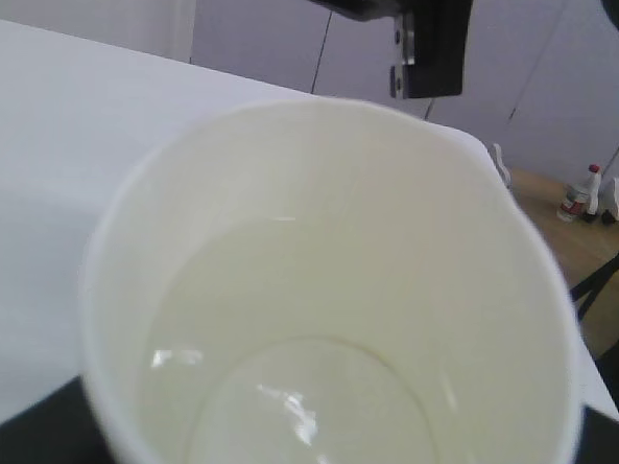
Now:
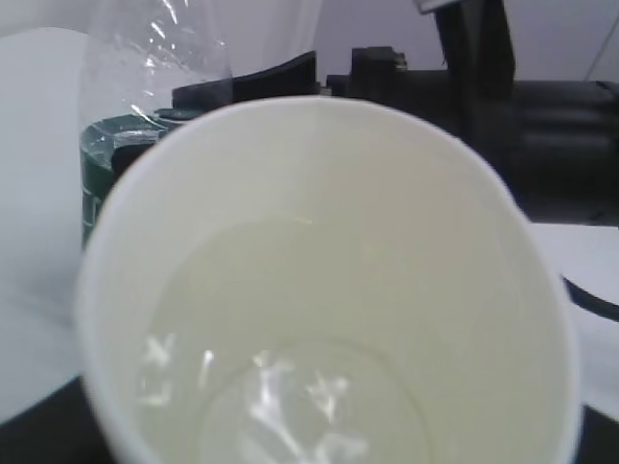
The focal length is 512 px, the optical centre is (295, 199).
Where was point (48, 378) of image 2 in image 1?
out of view
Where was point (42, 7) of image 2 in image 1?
out of view
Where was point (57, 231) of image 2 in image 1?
out of view
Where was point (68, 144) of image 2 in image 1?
out of view
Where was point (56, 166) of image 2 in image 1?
out of view
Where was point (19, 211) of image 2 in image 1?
out of view
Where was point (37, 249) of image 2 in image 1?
out of view
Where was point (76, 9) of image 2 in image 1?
out of view
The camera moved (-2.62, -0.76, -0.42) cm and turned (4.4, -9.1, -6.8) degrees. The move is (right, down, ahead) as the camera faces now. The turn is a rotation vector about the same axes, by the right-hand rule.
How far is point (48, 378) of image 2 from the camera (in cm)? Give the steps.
In image 1: out of view, so can't triangulate
Depth by eye ≈ 20.0 cm
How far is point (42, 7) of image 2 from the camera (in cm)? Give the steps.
In image 1: out of view, so can't triangulate
Depth by eye ≈ 51.6 cm
